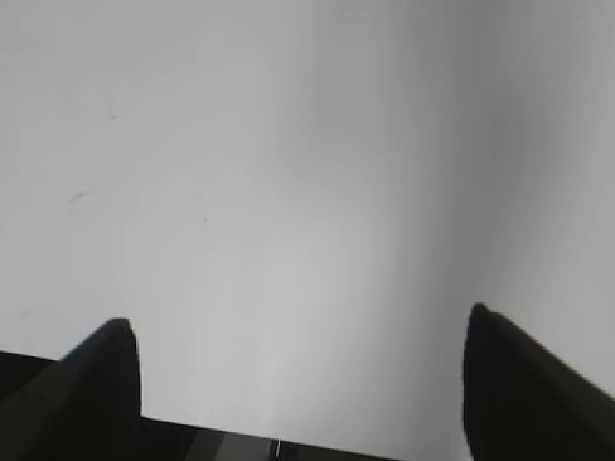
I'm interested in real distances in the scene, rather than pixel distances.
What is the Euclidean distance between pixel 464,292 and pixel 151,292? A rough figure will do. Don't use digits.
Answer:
one hundred seventy-three millimetres
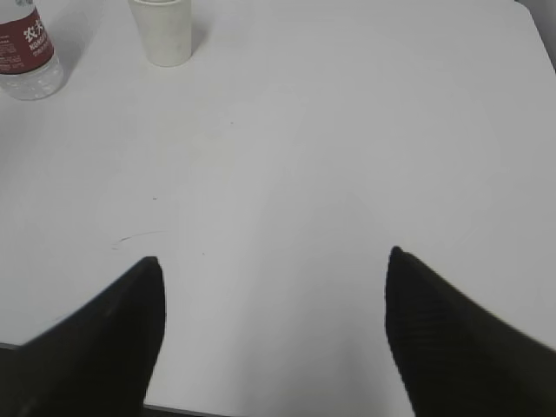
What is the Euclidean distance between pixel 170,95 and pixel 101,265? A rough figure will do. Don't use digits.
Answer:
two hundred twelve millimetres
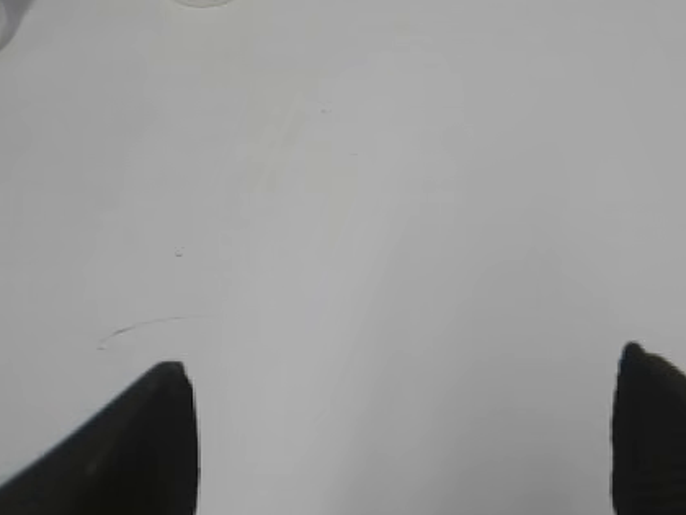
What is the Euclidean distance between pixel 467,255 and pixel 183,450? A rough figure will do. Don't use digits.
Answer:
three hundred two millimetres
